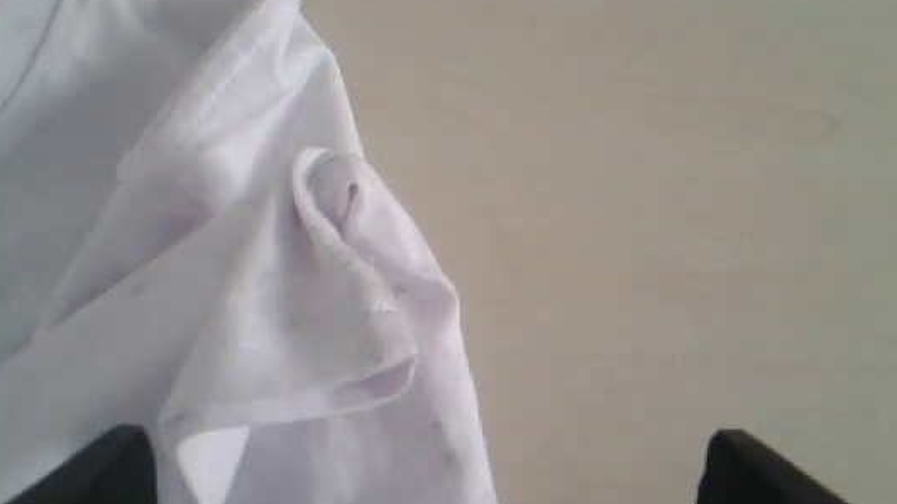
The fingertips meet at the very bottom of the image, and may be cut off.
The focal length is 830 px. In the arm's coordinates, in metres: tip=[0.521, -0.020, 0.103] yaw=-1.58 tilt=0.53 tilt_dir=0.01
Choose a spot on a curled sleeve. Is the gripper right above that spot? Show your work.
Curled sleeve: pixel (330, 301)
Going straight down, the gripper lands at: (433, 460)
Error right in the picture ≈ -0.024 m
Error up in the picture ≈ 0.036 m
Picture right, in the arm's axes = (cos(yaw), sin(yaw)) = (cos(-1.58), sin(-1.58)) = (-0.009, -1.000)
Picture up, in the arm's axes = (-sin(yaw), cos(yaw)) = (1.000, -0.009)
Move = error right * picture right + error up * picture up = -0.024 * (-0.009, -1.000) + 0.036 * (1.000, -0.009) = (0.036, 0.024) m
Goal = tip + move = (0.521, -0.020) + (0.036, 0.024) = (0.557, 0.004) m
Length of the move = sqrt(0.036^2 + 0.024^2) = 0.043 m
Lined up (within 0.02 m)? 0.043 >= 0.02, so no
